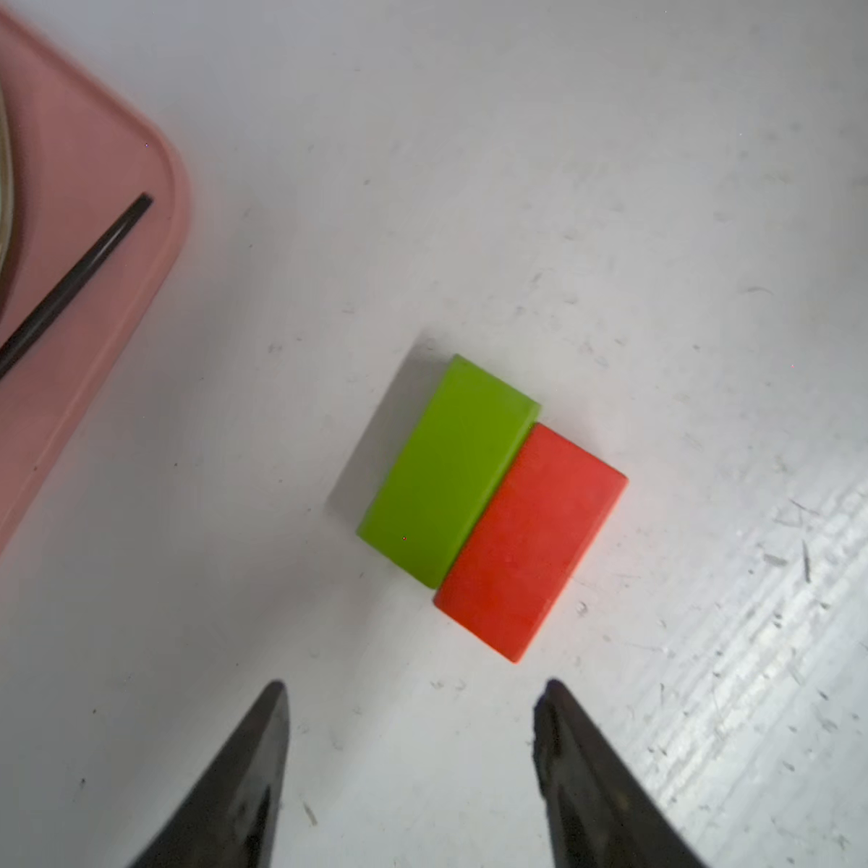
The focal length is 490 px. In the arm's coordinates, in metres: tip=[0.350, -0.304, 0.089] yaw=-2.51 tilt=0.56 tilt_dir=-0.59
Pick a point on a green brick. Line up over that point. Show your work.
Green brick: pixel (467, 438)
Where the gripper would land: (445, 615)
Error right in the image ~ 0.007 m
Error up in the image ~ 0.048 m
Image right, in the arm's axes = (cos(yaw), sin(yaw)) = (cos(-2.51), sin(-2.51)) = (-0.807, -0.590)
Image up, in the arm's axes = (-sin(yaw), cos(yaw)) = (0.590, -0.807)
Move = error right * image right + error up * image up = 0.007 * (-0.807, -0.590) + 0.048 * (0.590, -0.807) = (0.023, -0.043) m
New position = tip + move = (0.350, -0.304) + (0.023, -0.043) = (0.373, -0.347) m
Distance to move = sqrt(0.023**2 + (-0.043)**2) = 0.049 m
Already lined up (within 0.02 m)? 0.049 >= 0.02, so no
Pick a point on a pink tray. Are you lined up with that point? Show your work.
Pink tray: pixel (91, 155)
Where the gripper would land: (445, 615)
Error right in the image ~ -0.153 m
Error up in the image ~ 0.164 m
Image right, in the arm's axes = (cos(yaw), sin(yaw)) = (cos(-2.51), sin(-2.51)) = (-0.807, -0.590)
Image up, in the arm's axes = (-sin(yaw), cos(yaw)) = (0.590, -0.807)
Move = error right * image right + error up * image up = -0.153 * (-0.807, -0.590) + 0.164 * (0.590, -0.807) = (0.220, -0.042) m
New position = tip + move = (0.350, -0.304) + (0.220, -0.042) = (0.570, -0.346) m
Distance to move = sqrt(0.220**2 + (-0.042)**2) = 0.224 m
Lined up (within 0.02 m)? 0.224 >= 0.02, so no
